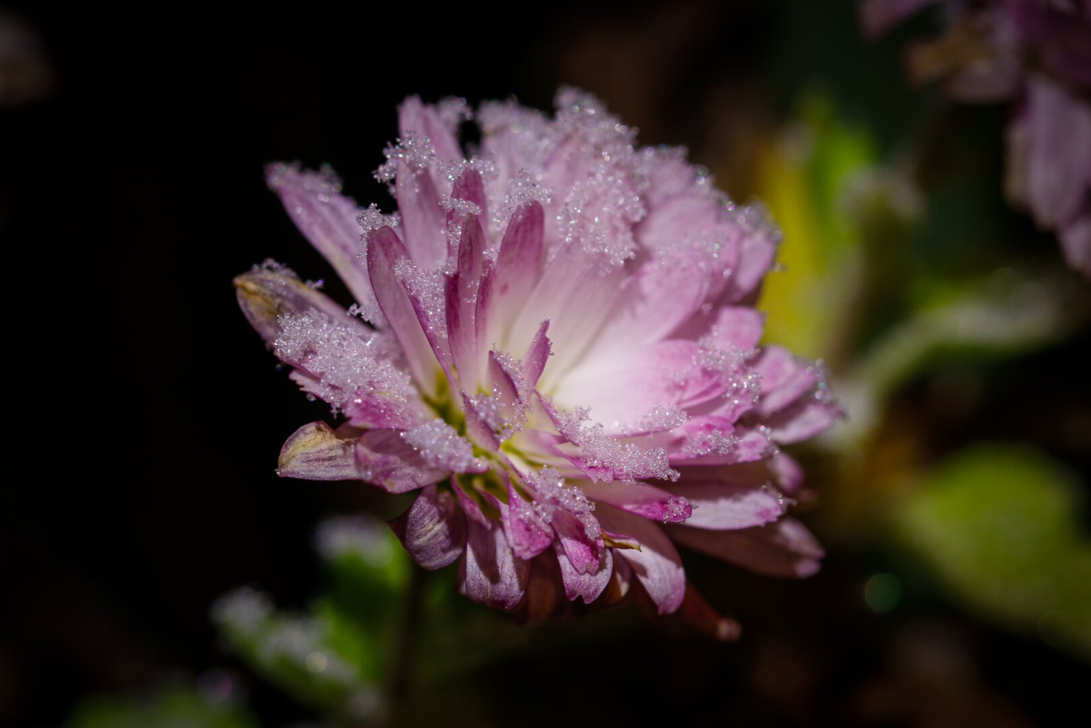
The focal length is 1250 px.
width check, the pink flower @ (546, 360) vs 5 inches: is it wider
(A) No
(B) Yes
A
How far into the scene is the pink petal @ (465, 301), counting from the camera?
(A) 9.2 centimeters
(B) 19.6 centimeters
A
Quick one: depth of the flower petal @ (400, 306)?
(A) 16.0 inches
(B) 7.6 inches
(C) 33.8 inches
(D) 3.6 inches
D
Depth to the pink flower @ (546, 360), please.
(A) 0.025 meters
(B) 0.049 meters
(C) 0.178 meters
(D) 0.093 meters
D
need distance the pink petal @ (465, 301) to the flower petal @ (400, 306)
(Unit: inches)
0.2 inches
